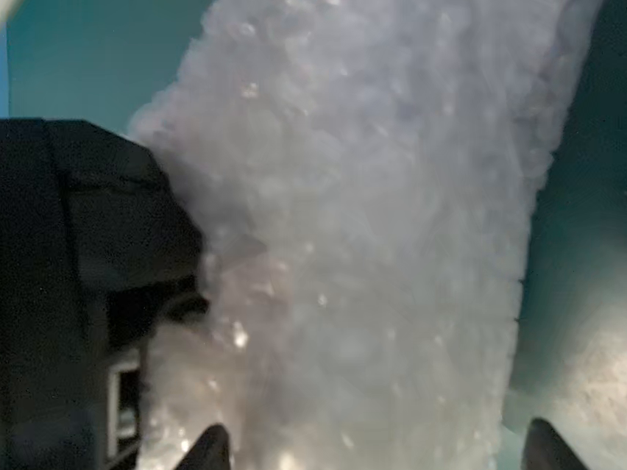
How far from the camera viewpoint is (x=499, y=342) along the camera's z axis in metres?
0.121

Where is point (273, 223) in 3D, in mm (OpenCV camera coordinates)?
(-7, -3, 101)

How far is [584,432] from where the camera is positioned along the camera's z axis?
0.443 ft

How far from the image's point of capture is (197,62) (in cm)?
10.9

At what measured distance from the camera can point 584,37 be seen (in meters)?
0.114

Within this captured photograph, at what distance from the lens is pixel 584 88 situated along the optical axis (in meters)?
0.118

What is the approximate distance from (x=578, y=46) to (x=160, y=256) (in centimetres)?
10.7

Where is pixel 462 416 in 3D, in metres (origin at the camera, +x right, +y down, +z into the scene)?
(0.035, 0.039, 0.116)

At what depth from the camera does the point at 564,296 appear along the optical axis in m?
0.132

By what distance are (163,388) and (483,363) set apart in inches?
2.85

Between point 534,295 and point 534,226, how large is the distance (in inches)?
0.74

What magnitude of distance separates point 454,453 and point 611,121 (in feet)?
0.276

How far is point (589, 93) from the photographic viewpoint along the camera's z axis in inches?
4.62

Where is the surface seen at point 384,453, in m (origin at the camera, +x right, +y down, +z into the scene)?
(0.016, 0.042, 0.107)

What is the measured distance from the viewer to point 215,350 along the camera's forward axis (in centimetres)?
10.7

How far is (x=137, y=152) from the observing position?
107mm

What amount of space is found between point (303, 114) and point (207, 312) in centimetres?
4.3
